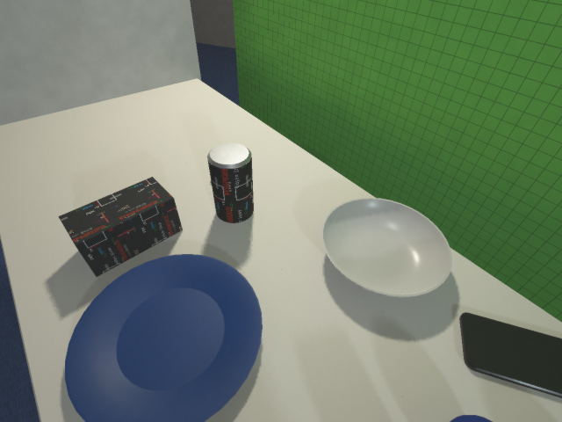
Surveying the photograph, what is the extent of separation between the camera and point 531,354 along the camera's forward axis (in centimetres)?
37.4

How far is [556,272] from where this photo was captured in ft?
1.78

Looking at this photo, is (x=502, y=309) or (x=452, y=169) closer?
(x=502, y=309)

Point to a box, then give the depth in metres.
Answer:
[122, 224], 0.423 metres

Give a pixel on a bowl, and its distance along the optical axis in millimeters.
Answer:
(386,247), 494 millimeters

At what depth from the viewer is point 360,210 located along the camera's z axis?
523 millimetres

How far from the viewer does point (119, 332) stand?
1.250ft

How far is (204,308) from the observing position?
408mm

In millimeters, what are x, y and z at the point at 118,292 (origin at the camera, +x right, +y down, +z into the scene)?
(-215, 108, 409)

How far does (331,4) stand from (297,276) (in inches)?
23.24

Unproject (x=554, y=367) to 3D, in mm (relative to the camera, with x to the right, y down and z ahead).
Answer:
(323, 185, 364)

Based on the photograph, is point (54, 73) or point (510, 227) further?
point (54, 73)

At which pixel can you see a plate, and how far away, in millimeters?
(164, 343), 373 millimeters

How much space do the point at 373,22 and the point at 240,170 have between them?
1.408 ft

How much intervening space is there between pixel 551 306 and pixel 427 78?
482mm

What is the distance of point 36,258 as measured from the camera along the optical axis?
461 mm

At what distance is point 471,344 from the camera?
0.38 metres

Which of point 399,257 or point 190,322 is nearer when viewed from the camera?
point 190,322

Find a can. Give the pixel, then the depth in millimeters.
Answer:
(232, 182), 459 millimeters

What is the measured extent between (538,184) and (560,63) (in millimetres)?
182

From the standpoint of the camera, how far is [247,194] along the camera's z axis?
0.49 metres
